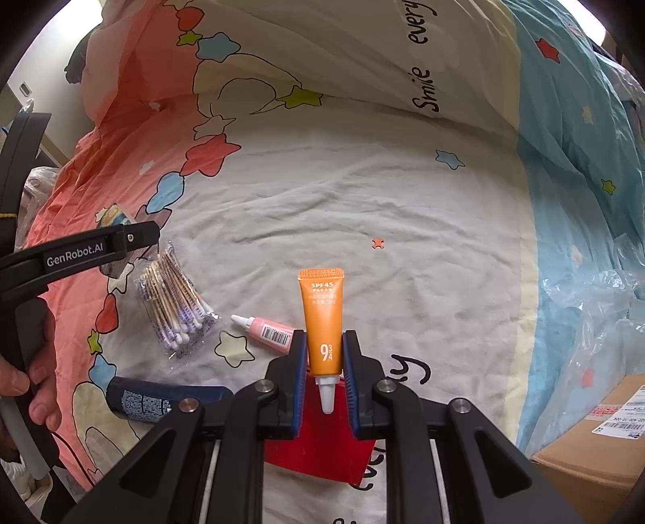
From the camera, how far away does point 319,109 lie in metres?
0.27

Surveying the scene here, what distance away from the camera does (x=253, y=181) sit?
0.23 meters

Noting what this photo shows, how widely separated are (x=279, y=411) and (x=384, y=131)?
287 mm

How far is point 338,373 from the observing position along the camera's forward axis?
115mm

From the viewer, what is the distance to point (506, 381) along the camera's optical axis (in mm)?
152

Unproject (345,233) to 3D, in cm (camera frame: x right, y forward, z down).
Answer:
(1.9, 20.6, -3.5)

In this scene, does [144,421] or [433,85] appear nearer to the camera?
[144,421]

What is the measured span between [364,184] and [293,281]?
0.11 m

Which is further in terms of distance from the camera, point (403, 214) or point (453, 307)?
point (403, 214)

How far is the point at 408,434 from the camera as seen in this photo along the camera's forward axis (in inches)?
2.06

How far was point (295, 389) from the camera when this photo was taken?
7.6 centimetres

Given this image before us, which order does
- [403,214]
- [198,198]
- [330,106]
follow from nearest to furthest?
[403,214] < [198,198] < [330,106]

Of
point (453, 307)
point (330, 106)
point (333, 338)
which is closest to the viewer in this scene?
point (333, 338)

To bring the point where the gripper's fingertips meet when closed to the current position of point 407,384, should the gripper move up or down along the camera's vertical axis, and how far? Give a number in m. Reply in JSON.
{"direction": "down", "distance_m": 0.042}

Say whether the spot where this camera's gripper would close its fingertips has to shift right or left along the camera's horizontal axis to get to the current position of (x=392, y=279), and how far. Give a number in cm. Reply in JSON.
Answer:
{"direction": "right", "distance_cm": 5.3}

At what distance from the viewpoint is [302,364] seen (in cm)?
9.3

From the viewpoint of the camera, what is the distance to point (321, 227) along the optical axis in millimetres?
209

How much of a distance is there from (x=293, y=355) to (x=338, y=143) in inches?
9.06

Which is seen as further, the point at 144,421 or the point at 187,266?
the point at 187,266

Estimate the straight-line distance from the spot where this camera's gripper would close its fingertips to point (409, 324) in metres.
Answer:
0.08

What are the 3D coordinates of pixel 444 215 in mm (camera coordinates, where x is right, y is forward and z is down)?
(112, 205, -55)

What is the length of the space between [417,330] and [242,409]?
147 mm

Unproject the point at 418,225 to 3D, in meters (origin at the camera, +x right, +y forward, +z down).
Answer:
(0.083, 0.203, -0.044)

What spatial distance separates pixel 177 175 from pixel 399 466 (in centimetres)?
33.6

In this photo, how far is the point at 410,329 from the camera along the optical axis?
0.576 feet

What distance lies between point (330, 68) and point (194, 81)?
0.753ft

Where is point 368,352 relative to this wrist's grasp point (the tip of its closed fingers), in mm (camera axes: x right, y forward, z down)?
(32, 44, 19)
